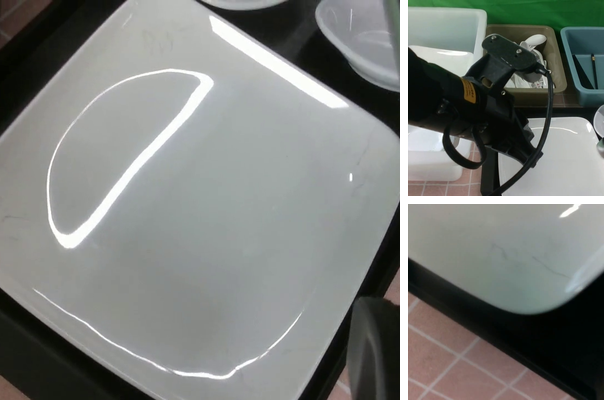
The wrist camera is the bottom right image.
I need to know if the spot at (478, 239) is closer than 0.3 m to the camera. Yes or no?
Yes

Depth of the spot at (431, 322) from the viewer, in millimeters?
172 mm

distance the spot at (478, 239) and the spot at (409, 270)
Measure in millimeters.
44 mm

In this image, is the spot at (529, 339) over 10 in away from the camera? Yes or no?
No

